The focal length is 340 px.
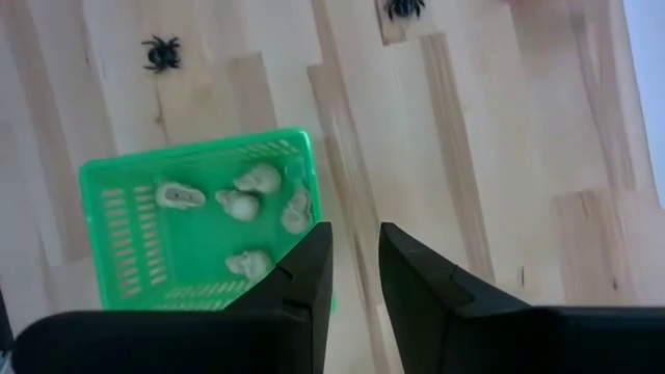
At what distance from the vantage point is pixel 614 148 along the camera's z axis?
221 mm

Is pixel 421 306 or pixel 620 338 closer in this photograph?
pixel 620 338

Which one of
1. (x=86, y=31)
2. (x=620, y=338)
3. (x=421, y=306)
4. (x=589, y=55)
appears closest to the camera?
(x=620, y=338)

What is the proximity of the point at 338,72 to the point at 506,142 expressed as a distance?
0.416 feet

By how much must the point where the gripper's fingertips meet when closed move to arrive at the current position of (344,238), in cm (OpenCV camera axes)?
(0.1, 2.1, 14.0)

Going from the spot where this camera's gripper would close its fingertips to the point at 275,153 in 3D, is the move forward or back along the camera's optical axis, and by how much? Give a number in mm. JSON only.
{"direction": "forward", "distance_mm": 121}

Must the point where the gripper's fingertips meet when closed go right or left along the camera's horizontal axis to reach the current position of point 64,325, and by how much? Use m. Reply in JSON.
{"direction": "left", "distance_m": 0.037}

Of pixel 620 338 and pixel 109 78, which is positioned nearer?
pixel 620 338

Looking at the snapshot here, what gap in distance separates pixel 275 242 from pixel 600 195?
0.227 meters

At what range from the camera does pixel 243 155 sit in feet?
0.739

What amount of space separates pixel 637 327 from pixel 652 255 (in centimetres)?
26.4

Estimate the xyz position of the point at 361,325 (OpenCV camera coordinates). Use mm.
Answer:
(25, 106, 252)

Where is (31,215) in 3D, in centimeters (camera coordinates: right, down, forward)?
(-25.1, 2.6, 28.2)

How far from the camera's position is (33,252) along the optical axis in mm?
284

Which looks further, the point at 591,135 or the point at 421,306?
the point at 591,135

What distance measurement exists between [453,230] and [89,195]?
24.3cm

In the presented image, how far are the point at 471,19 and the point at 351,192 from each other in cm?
14.4

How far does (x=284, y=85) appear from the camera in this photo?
0.809 ft

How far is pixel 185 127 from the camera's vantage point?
259 millimetres

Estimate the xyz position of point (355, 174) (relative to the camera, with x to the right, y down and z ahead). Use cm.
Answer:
(2.0, -0.8, 24.4)

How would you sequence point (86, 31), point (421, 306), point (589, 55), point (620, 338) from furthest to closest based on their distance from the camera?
point (86, 31), point (589, 55), point (421, 306), point (620, 338)

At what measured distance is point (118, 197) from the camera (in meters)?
0.232

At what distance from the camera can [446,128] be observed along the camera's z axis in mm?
234

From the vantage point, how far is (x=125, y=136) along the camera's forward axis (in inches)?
10.45

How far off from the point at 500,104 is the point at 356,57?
104 millimetres

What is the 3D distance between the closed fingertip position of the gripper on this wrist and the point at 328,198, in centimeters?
14.0

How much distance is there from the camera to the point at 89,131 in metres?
0.269
